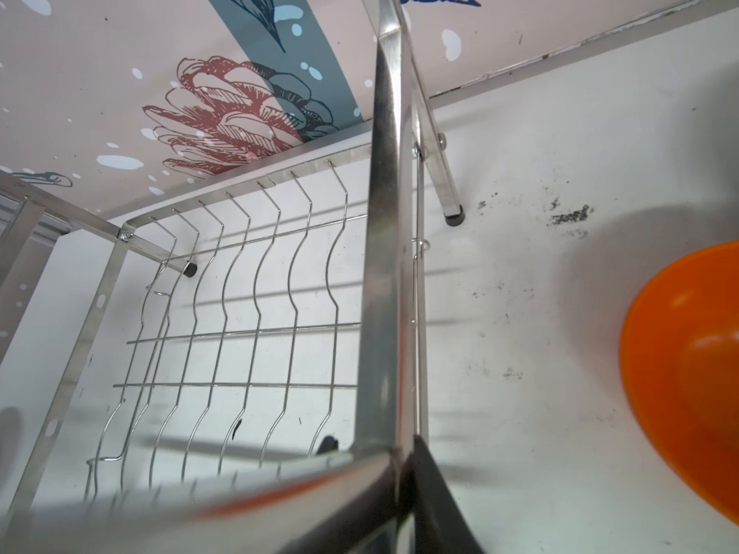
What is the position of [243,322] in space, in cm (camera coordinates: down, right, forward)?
(4.2, -12.2, 30.3)

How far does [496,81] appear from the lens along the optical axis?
0.306 metres

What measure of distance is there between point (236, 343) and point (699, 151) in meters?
0.385

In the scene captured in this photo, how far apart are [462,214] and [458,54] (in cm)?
17.2

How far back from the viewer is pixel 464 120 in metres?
0.293

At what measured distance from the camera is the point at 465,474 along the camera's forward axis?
0.641ft

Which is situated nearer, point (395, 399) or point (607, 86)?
point (395, 399)

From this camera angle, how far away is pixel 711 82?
21.7cm

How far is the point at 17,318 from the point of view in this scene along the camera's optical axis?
55.0 cm

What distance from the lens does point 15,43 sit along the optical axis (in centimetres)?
32.1

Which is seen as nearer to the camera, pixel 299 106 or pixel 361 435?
pixel 361 435

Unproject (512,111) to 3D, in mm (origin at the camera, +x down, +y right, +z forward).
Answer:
(-139, 128, 275)

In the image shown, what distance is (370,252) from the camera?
0.102 meters

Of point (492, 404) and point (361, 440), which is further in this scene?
point (492, 404)

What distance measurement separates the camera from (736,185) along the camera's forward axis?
0.190 metres

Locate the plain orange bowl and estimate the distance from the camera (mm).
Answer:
[721,383], 152 mm

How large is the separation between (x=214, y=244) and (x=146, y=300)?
0.112 metres

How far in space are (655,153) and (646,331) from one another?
0.146 meters

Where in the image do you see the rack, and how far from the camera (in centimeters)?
[380, 240], 10.2 centimeters
